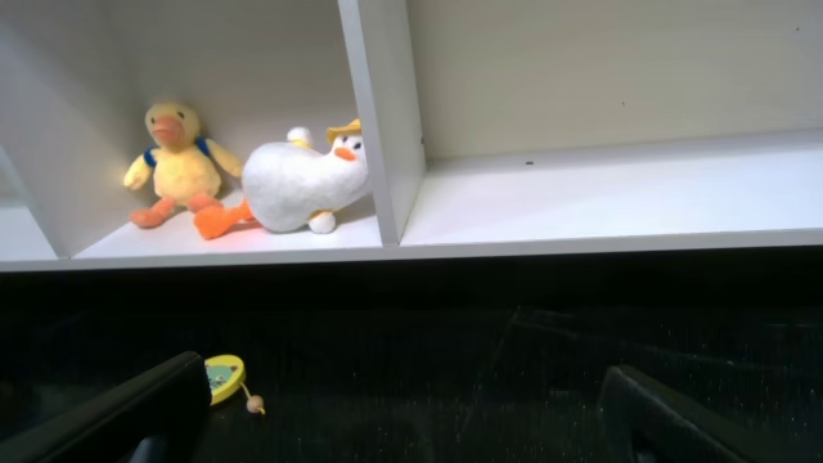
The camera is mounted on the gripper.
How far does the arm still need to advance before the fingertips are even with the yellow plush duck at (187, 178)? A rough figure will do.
About 33cm
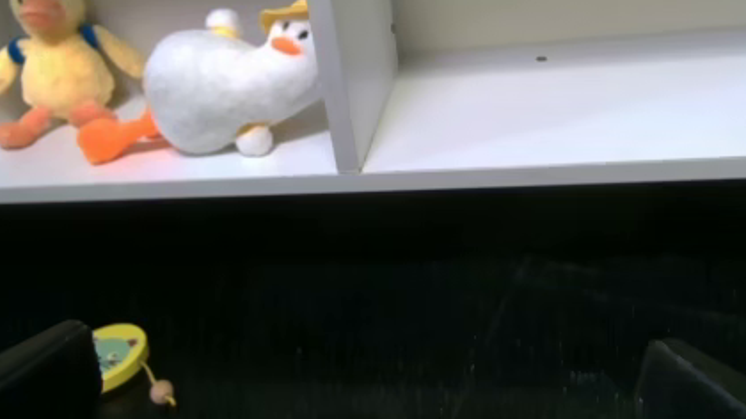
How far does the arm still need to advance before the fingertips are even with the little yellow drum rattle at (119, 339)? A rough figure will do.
About 18cm
